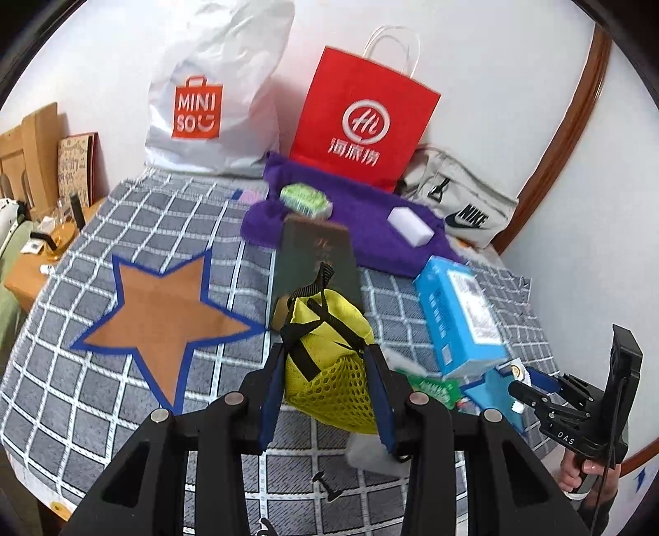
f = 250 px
Depth-wise, the white sponge or the white Miniso bag: which comes first?
The white Miniso bag
Okay, and how long is the white sponge?
Approximately 9.0cm
How far off is the brown star from whoever took this picture?
Approximately 20.9cm
